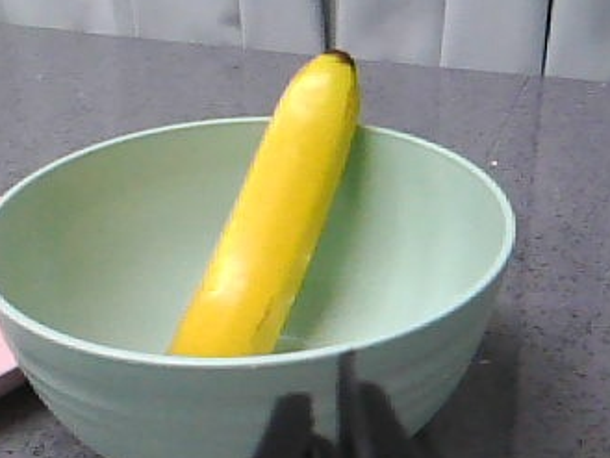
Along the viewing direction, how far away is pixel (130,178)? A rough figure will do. Its depth is about 16in.
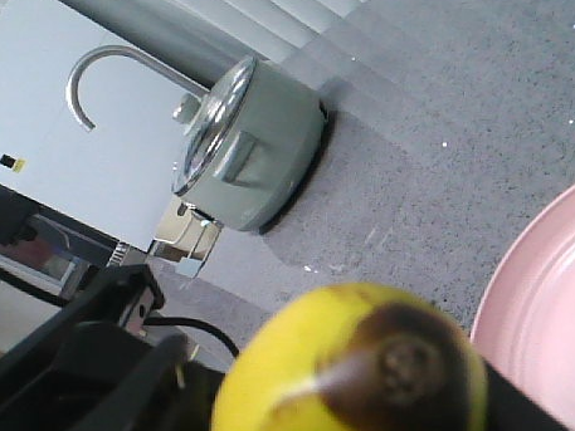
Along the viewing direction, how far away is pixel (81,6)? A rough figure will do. Its depth is about 64in.
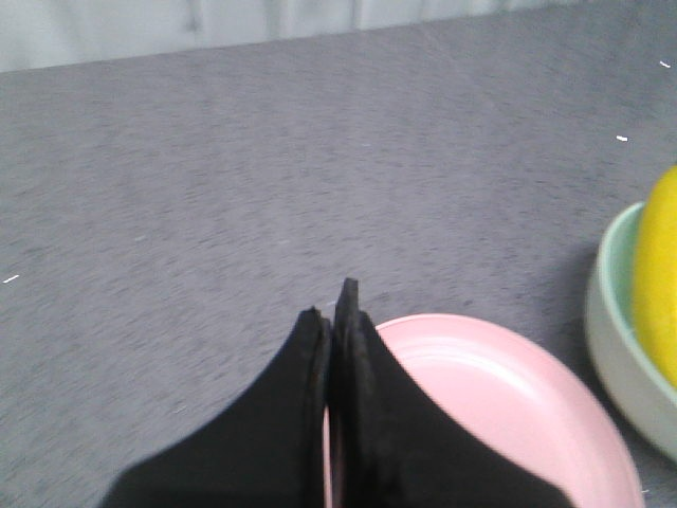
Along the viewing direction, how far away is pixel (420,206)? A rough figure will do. Its depth is about 18in.
